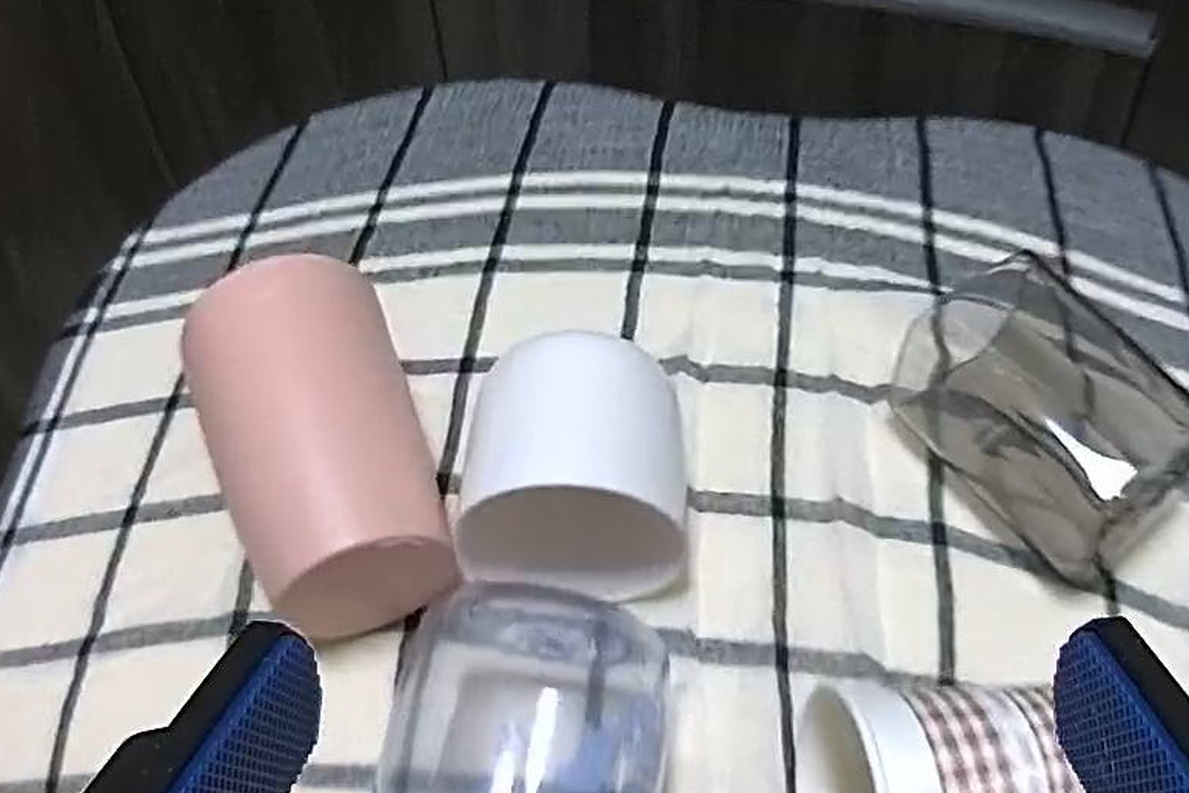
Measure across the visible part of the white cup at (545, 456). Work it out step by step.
Actual span ≈ 6.3 cm
Endpoints: (464, 446), (687, 476)
Span in pixels = √((687 − 464)² + (476 − 446)²) = 225 px
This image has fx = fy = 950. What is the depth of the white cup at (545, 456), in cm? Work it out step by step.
Distance = focal length × actual span / span in pixels = 950 × 6.3 / 225 = 26.6 cm
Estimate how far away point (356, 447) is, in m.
0.258
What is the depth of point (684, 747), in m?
0.260
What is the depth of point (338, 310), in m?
0.283
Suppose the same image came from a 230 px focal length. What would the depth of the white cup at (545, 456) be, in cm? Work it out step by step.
Distance = focal length × actual span / span in pixels = 230 × 6.3 / 225 = 6.4 cm
